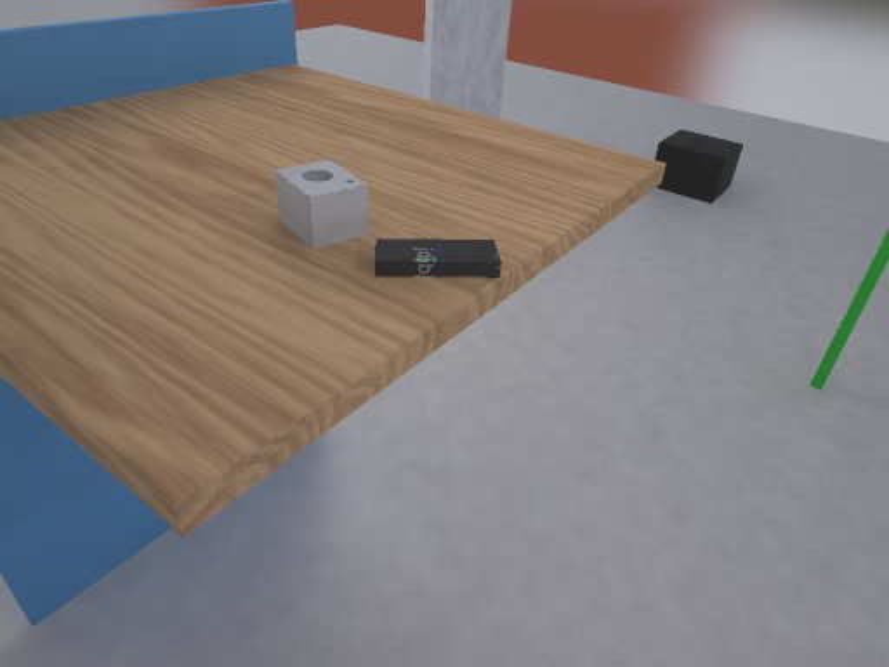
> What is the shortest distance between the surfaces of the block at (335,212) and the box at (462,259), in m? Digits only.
0.037
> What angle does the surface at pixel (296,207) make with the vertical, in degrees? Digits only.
0
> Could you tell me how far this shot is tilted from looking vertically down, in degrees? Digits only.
55
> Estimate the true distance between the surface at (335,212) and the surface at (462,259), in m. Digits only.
0.127
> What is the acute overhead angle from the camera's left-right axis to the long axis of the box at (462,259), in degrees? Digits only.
4
